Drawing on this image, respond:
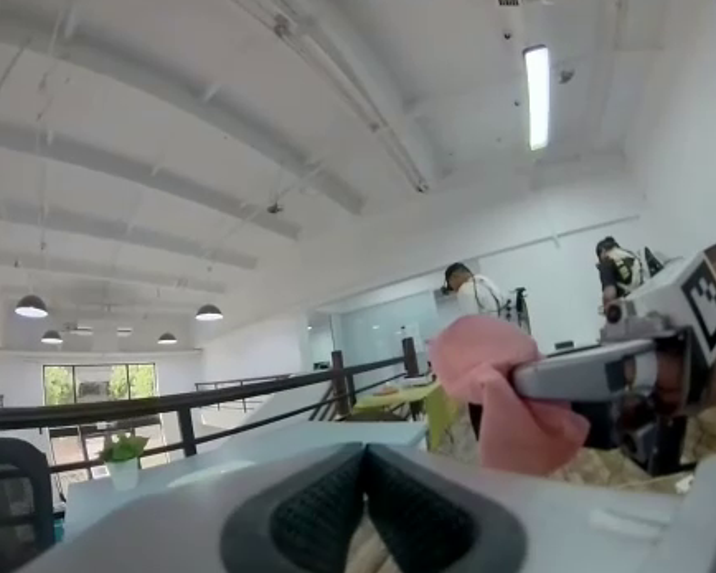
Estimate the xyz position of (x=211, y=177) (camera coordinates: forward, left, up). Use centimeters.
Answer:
(336.9, 217.1, 168.4)

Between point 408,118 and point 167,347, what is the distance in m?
6.427

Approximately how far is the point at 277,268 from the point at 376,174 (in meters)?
2.972

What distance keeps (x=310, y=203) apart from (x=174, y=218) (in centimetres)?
244.7

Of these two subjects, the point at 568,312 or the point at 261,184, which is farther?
the point at 261,184

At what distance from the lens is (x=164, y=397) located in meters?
0.901

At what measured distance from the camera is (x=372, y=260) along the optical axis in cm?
434.1

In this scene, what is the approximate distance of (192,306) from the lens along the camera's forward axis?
5735mm

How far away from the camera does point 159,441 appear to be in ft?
13.231

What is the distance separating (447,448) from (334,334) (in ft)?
13.278

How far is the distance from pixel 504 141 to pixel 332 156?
2419mm

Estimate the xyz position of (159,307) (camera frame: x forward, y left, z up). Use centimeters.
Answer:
(513.0, 482.2, -39.3)

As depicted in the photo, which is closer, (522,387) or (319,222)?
(522,387)

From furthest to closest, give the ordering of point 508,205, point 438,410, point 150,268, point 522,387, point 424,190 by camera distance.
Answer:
point 150,268, point 424,190, point 508,205, point 438,410, point 522,387

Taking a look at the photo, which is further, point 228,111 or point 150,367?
point 150,367

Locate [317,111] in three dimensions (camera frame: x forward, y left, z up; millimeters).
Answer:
(2629, 464, 2038)

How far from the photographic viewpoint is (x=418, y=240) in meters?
3.995

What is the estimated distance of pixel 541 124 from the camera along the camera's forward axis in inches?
77.86

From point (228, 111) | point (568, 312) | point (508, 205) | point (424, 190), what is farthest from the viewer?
point (424, 190)

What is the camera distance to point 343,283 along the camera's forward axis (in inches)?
178.94

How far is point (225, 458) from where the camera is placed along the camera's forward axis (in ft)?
2.619

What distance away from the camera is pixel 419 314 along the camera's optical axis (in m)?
5.453

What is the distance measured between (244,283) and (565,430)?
6.554 m
